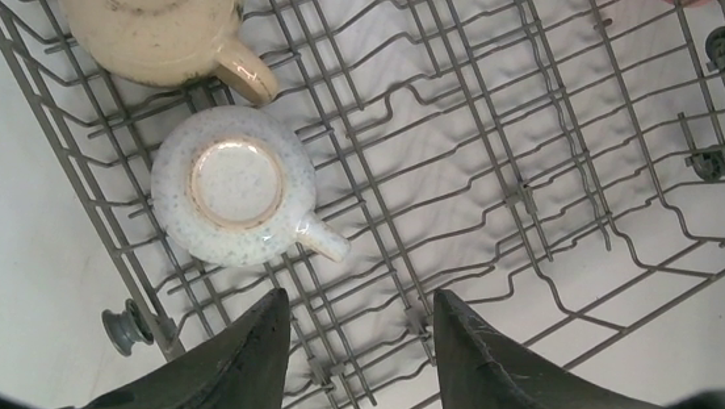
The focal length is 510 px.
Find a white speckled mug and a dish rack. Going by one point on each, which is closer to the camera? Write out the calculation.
White speckled mug: pixel (234, 180), depth ~ 27.7 cm
Dish rack: pixel (526, 134), depth ~ 42.8 cm
Comparison: 27.7 < 42.8
Answer: white speckled mug
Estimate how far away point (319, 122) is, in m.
0.379
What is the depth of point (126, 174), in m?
0.348
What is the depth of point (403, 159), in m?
0.402
